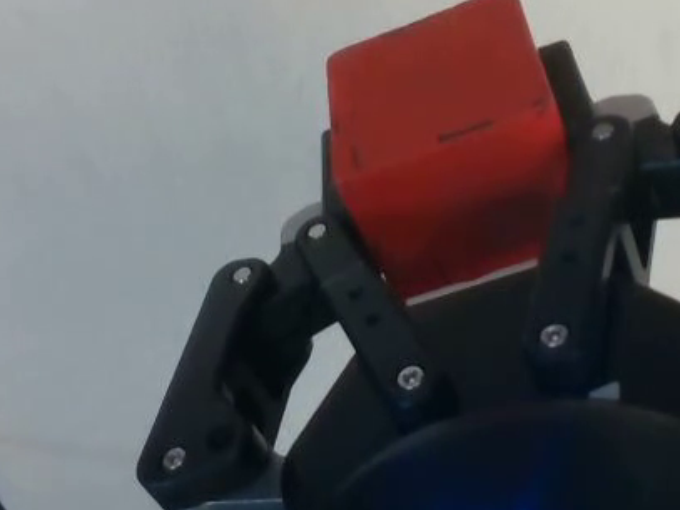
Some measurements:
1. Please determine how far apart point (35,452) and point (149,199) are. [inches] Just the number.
10.5
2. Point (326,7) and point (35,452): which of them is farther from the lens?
point (35,452)
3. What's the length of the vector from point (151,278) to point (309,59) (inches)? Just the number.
7.4
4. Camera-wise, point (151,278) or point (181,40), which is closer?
point (181,40)
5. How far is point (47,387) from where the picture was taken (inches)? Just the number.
28.0
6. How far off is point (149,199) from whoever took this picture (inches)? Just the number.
23.7
